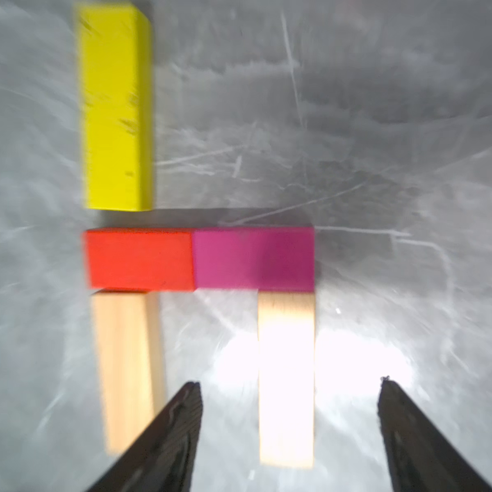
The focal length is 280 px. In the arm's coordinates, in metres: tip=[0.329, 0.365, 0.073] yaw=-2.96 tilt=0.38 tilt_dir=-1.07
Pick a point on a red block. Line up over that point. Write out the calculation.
Red block: at (134, 258)
Going straight down, the gripper lands at: (290, 338)
Gap right in the image ≈ -0.080 m
Gap up in the image ≈ 0.037 m
Image right, in the arm's axes = (cos(yaw), sin(yaw)) = (cos(-2.96), sin(-2.96)) = (-0.984, -0.181)
Image up, in the arm's axes = (-sin(yaw), cos(yaw)) = (0.181, -0.984)
Move = gap right * image right + gap up * image up = -0.080 * (-0.984, -0.181) + 0.037 * (0.181, -0.984) = (0.085, -0.022) m
Goal = tip + move = (0.329, 0.365) + (0.085, -0.022) = (0.414, 0.343) m
Length of the move = sqrt(0.085^2 + (-0.022)^2) = 0.088 m
Lined up already (within 0.02 m)? 0.088 >= 0.02, so no
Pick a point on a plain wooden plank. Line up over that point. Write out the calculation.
Plain wooden plank: at (287, 310)
Going straight down, the gripper lands at: (290, 338)
Gap right in the image ≈ -0.001 m
Gap up in the image ≈ 0.014 m
Image right, in the arm's axes = (cos(yaw), sin(yaw)) = (cos(-2.96), sin(-2.96)) = (-0.984, -0.181)
Image up, in the arm's axes = (-sin(yaw), cos(yaw)) = (0.181, -0.984)
Move = gap right * image right + gap up * image up = -0.001 * (-0.984, -0.181) + 0.014 * (0.181, -0.984) = (0.004, -0.014) m
Goal = tip + move = (0.329, 0.365) + (0.004, -0.014) = (0.333, 0.351) m
Length of the move = sqrt(0.004^2 + (-0.014)^2) = 0.015 m
Lined up already (within 0.02 m)? 0.015 < 0.02, so yes
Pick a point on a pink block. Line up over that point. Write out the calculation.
Pink block: at (263, 258)
Going straight down, the gripper lands at: (290, 338)
Gap right in the image ≈ -0.013 m
Gap up in the image ≈ 0.038 m
Image right, in the arm's axes = (cos(yaw), sin(yaw)) = (cos(-2.96), sin(-2.96)) = (-0.984, -0.181)
Image up, in the arm's axes = (-sin(yaw), cos(yaw)) = (0.181, -0.984)
Move = gap right * image right + gap up * image up = -0.013 * (-0.984, -0.181) + 0.038 * (0.181, -0.984) = (0.020, -0.035) m
Goal = tip + move = (0.329, 0.365) + (0.020, -0.035) = (0.349, 0.330) m
Length of the move = sqrt(0.020^2 + (-0.035)^2) = 0.040 m
Lined up already (within 0.02 m)? 0.040 >= 0.02, so no
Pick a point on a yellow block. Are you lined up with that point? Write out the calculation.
Yellow block: at (115, 31)
Going straight down, the gripper lands at: (290, 338)
Gap right in the image ≈ -0.083 m
Gap up in the image ≈ 0.137 m
Image right, in the arm's axes = (cos(yaw), sin(yaw)) = (cos(-2.96), sin(-2.96)) = (-0.984, -0.181)
Image up, in the arm's axes = (-sin(yaw), cos(yaw)) = (0.181, -0.984)
Move = gap right * image right + gap up * image up = -0.083 * (-0.984, -0.181) + 0.137 * (0.181, -0.984) = (0.106, -0.120) m
Goal = tip + move = (0.329, 0.365) + (0.106, -0.120) = (0.435, 0.245) m
Length of the move = sqrt(0.106^2 + (-0.120)^2) = 0.160 m
Lined up (within 0.02 m)? 0.160 >= 0.02, so no
